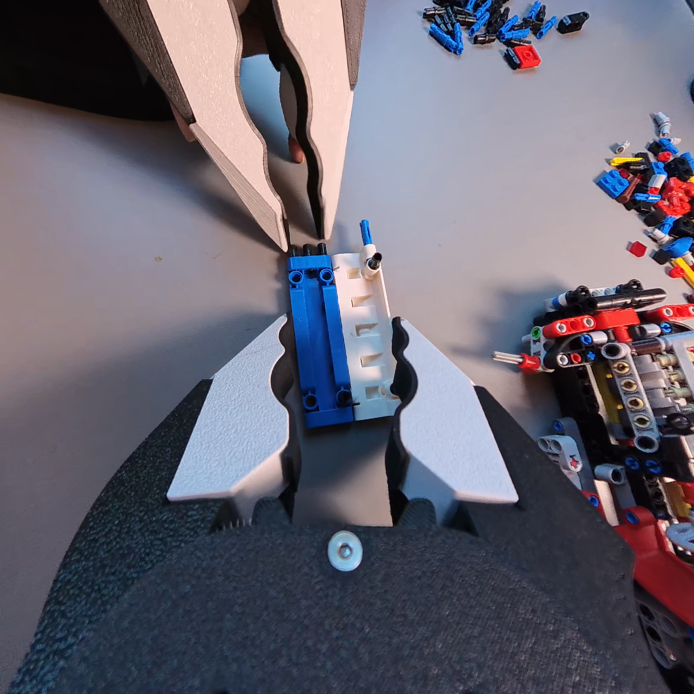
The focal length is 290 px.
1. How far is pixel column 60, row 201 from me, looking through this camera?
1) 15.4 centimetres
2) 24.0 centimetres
1
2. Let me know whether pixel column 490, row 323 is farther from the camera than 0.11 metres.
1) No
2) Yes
2
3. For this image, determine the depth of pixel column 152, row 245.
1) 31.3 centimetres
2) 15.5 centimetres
2
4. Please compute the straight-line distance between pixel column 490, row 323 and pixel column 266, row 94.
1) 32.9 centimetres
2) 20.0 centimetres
2
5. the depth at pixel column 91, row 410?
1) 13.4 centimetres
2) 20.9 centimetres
1
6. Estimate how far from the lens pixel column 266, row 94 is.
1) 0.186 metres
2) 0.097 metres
1
